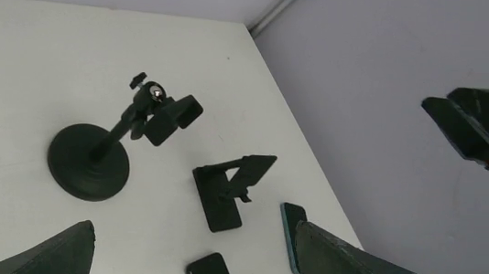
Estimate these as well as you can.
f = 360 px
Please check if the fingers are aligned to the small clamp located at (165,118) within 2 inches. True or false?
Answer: False.
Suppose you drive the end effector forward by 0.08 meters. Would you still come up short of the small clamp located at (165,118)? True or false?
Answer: True.
